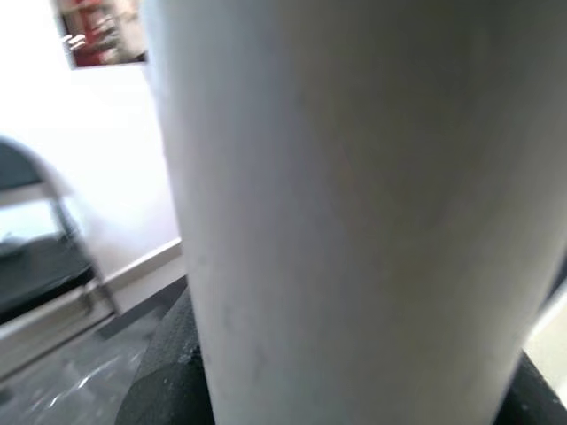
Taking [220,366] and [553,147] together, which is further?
[220,366]

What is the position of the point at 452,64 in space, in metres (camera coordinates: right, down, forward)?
(0.017, -0.015, 0.037)

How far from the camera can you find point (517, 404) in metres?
0.062

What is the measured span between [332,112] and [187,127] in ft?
0.067

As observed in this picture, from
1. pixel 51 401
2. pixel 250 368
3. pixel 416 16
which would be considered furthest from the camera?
pixel 51 401

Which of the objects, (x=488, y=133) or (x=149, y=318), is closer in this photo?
(x=488, y=133)

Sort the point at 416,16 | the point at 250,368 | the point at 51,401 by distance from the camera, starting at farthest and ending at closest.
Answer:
the point at 51,401
the point at 250,368
the point at 416,16

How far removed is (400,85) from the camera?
1.52 inches

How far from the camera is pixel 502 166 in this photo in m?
0.041

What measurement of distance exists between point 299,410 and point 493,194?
1.75 inches

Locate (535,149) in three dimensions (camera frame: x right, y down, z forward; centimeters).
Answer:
(2.9, -0.7, 4.1)

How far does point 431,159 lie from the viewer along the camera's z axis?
4.1 cm

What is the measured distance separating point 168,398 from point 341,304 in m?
0.036

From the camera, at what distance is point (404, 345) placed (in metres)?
0.051

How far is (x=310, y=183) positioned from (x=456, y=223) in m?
0.018

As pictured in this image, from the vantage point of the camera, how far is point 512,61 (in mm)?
38

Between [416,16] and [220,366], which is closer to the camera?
[416,16]

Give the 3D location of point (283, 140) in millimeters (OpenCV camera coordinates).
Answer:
(0, -8, 43)

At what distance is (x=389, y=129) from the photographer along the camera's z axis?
40mm

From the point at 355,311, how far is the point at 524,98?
3.3 cm

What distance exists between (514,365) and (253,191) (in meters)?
0.054

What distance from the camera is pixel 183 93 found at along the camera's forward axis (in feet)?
0.154

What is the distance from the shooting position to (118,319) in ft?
0.941
